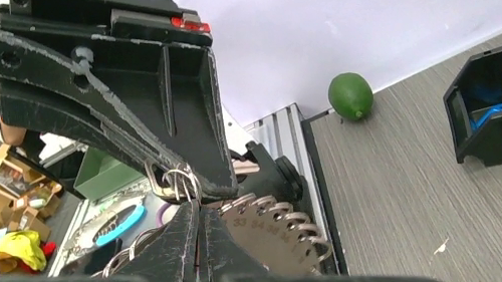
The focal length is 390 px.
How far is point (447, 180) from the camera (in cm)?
45.7
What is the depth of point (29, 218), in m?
2.971
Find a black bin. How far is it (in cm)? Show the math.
Position in the image: (483, 99)
Opposite edges: (484, 52), (484, 164)
Size in pixels = 164 − 52 = 112 px
Real size ≈ 13.2 cm
Distance from the camera = focal length × real size / size in pixels = 390 × 13.2 / 112 = 46.0 cm
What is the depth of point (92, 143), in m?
0.192
